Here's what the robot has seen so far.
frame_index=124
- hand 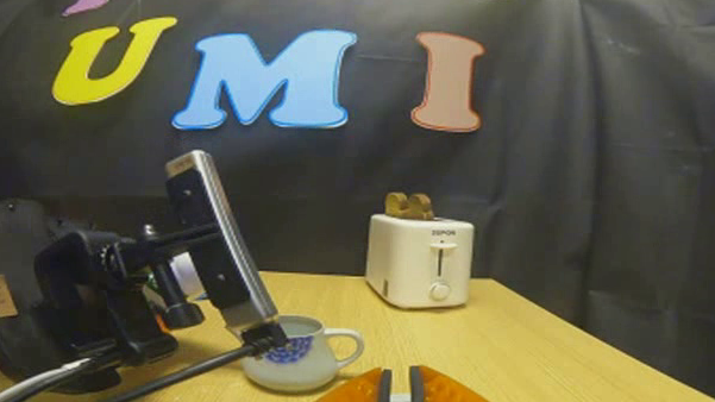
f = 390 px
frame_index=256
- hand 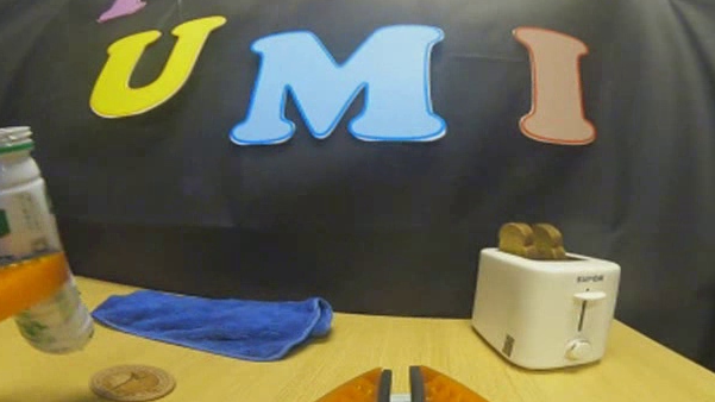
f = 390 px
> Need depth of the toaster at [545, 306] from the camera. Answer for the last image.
34.4 cm.
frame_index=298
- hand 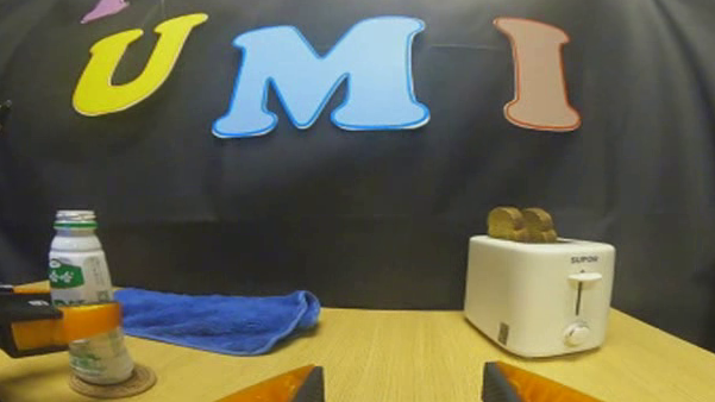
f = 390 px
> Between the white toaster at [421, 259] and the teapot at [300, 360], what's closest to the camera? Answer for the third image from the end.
The teapot.
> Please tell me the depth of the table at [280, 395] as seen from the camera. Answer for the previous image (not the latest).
31.2 cm.
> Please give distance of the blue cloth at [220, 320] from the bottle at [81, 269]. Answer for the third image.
22.8 cm.
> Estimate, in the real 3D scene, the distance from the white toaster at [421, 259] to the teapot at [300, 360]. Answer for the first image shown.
26.8 cm.
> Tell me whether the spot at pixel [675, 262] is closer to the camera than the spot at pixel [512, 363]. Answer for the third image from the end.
No.
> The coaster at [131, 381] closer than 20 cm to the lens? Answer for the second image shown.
No.
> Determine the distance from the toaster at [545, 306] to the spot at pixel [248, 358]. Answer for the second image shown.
33.9 cm.
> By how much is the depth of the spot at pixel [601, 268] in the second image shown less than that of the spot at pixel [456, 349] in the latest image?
7.0 cm.
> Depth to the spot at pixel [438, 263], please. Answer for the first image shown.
50.4 cm.
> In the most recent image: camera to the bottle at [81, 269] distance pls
23.7 cm.
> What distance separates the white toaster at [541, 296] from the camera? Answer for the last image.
33.8 cm.
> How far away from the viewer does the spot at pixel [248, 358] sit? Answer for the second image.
39.3 cm.
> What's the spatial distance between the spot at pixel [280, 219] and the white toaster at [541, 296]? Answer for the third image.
40.9 cm.
